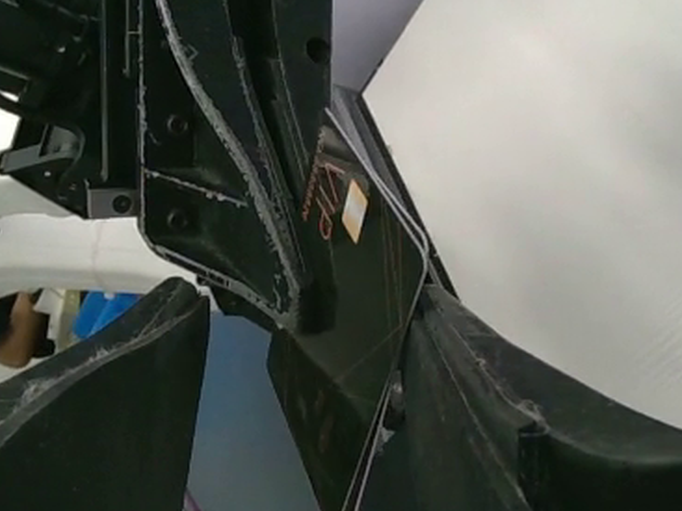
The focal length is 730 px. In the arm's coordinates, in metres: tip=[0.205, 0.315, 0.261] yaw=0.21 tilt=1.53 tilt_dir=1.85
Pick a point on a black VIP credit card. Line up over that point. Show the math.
Black VIP credit card: at (331, 370)
Spot straight below the gripper: (353, 306)
Error right in the picture ≈ -0.015 m
Error up in the picture ≈ -0.008 m
Picture right, in the arm's axes = (cos(yaw), sin(yaw)) = (cos(0.21), sin(0.21)) = (0.978, 0.208)
Picture up, in the arm's axes = (-sin(yaw), cos(yaw)) = (-0.208, 0.978)
Move = error right × picture right + error up × picture up = -0.015 × (0.978, 0.208) + (-0.008) × (-0.208, 0.978) = (-0.013, -0.011) m
New position = tip + move = (0.205, 0.315) + (-0.013, -0.011) = (0.192, 0.304) m
Distance to move = √((-0.013)² + (-0.011)²) = 0.017 m
Lined up before the move (within 0.02 m)? 0.017 < 0.02, so yes
